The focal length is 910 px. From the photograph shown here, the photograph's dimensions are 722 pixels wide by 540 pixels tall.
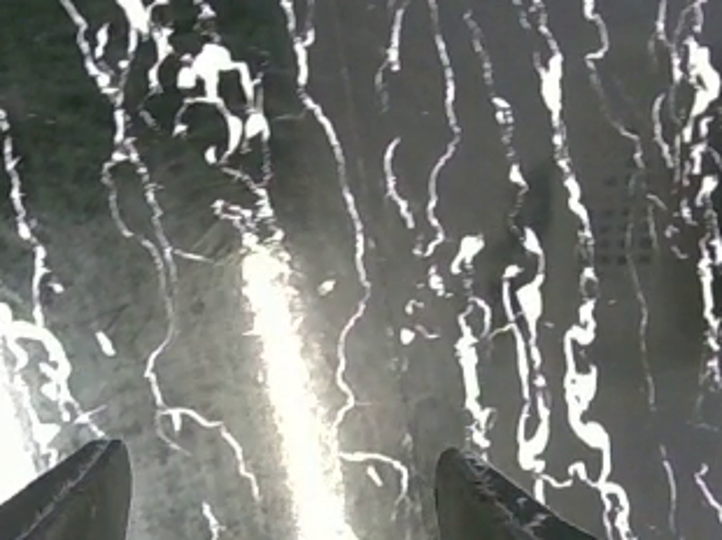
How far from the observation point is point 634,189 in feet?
1.68

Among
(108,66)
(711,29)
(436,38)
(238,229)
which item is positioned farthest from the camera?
(711,29)

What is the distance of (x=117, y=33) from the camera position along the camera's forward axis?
1.113 feet

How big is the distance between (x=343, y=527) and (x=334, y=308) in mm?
97

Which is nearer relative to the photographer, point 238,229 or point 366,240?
point 238,229

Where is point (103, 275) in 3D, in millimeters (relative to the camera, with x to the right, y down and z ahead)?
(-96, 2, 333)

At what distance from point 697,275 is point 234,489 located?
1.040ft

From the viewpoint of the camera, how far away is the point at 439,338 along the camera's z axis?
428 mm

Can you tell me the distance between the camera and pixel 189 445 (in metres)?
0.35

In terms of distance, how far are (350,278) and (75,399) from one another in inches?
5.18

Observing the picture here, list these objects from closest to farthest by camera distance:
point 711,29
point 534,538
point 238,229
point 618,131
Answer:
point 534,538, point 238,229, point 618,131, point 711,29

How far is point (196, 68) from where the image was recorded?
0.36 meters

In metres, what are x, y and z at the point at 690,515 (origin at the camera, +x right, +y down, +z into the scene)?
(0.195, 0.146, 0.541)

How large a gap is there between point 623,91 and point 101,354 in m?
0.32

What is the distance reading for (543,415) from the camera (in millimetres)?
468

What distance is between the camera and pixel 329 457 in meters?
0.39

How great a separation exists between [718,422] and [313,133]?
0.33 m

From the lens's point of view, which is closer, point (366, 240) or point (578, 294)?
point (366, 240)

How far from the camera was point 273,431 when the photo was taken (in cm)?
37.4

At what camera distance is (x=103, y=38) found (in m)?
0.34

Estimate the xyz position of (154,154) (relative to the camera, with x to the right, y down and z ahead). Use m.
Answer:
(-0.079, -0.044, 0.347)

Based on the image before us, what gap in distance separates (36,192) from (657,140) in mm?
348

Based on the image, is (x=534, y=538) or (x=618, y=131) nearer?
(x=534, y=538)
